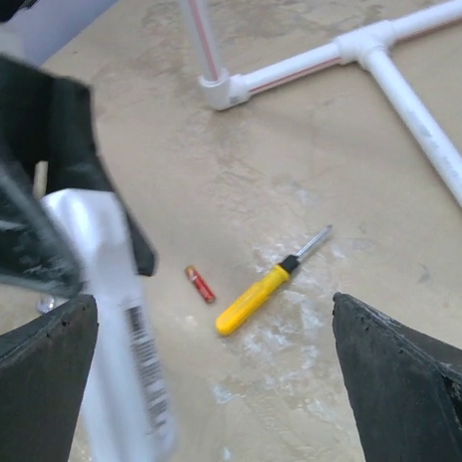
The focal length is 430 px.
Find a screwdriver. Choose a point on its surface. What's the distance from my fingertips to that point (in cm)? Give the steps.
Where the fingertips would meet: at (215, 305), depth: about 14.8 cm
Screwdriver: at (249, 302), depth: about 39.3 cm
Forward = object depth - fingertip depth = 39.3 - 14.8 = 24.5 cm
Right of the fingertips: about 2.8 cm
Down from the fingertips: about 4.0 cm
Distance = sqrt(forward^2 + right^2 + down^2) = sqrt(24.5^2 + 2.8^2 + 4.0^2) = 25.0 cm
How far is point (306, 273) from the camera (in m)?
0.412
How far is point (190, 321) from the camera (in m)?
0.414
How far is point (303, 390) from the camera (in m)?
0.362
